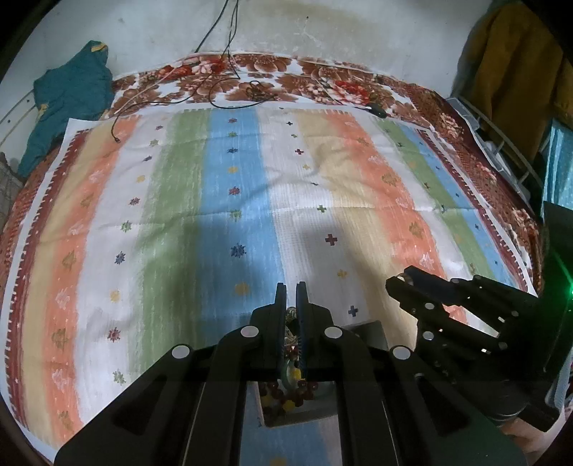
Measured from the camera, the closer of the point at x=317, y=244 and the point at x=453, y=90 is the point at x=317, y=244.
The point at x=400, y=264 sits 340 mm from the camera.
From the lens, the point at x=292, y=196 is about 372 mm away.
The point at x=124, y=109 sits 469 mm from the camera.
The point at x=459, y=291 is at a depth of 134 mm.
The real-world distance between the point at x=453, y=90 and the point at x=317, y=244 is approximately 1345 mm.
